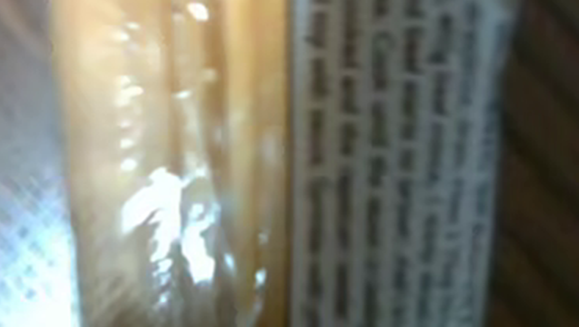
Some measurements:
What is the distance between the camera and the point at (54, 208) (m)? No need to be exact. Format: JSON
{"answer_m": 0.10}
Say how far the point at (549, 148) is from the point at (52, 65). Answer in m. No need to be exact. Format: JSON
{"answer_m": 0.10}
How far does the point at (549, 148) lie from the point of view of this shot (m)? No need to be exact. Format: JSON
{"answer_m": 0.10}
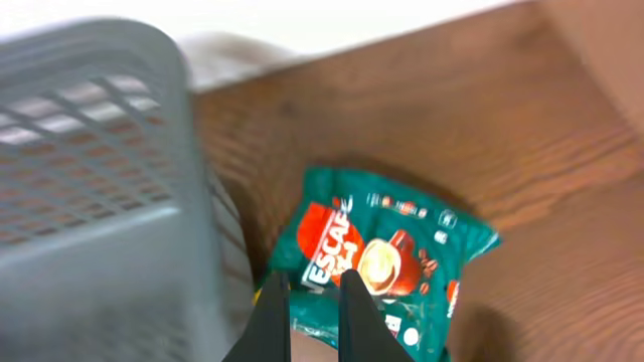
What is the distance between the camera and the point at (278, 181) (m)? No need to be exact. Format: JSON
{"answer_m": 0.46}
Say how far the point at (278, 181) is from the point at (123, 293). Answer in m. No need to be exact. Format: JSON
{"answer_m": 0.24}
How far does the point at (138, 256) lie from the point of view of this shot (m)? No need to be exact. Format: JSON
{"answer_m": 0.41}
